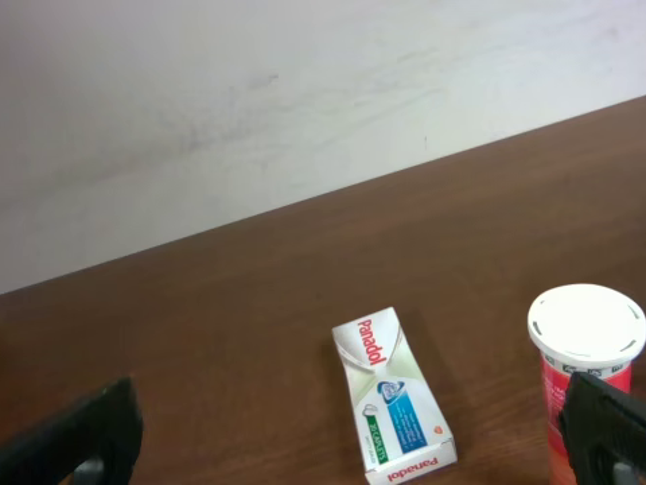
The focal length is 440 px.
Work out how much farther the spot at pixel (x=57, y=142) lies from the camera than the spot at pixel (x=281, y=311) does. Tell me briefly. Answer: Close to 6.3 inches.
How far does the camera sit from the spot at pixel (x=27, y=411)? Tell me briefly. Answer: Close to 16.7 inches.
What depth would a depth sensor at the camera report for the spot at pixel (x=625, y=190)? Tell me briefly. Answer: Approximately 16.0 inches.
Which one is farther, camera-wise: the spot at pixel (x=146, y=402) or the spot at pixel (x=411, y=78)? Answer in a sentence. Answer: I'd go with the spot at pixel (x=411, y=78).
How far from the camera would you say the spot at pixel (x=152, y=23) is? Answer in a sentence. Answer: It's roughly 20.6 inches from the lens.
